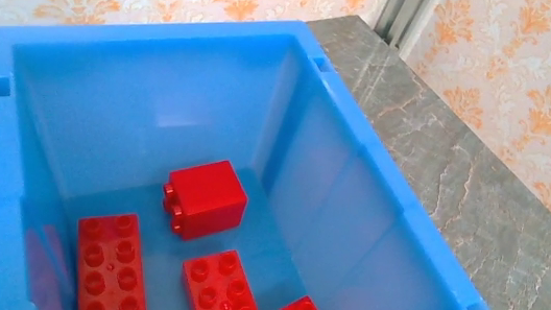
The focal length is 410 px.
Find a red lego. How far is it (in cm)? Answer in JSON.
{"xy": [204, 196], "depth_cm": 23.7}
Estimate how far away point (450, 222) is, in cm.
31.8
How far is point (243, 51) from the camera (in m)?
0.207
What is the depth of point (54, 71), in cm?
18.0
